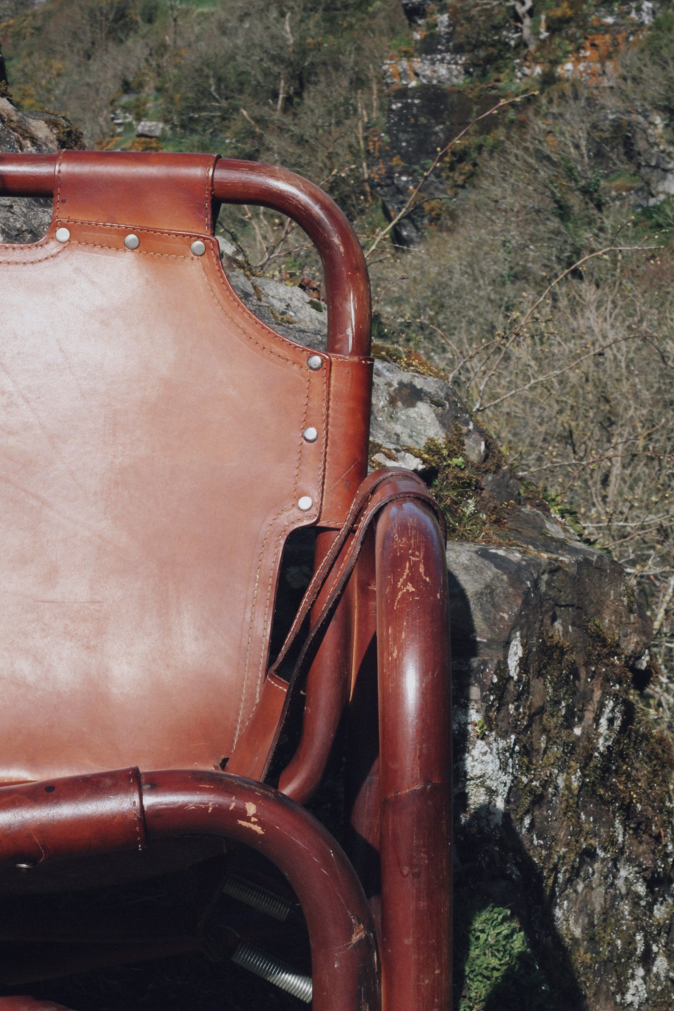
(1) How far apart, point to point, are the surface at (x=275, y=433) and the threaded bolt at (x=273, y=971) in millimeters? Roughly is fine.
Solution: 322 mm
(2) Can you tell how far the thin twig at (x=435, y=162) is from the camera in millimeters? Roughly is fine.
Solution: 1465 mm
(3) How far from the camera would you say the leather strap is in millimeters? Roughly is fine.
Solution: 676 mm
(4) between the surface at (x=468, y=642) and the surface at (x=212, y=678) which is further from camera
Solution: the surface at (x=468, y=642)
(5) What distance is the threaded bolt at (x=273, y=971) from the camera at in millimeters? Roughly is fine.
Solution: 668 mm
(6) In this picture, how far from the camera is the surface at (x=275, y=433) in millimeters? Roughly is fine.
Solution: 689 mm
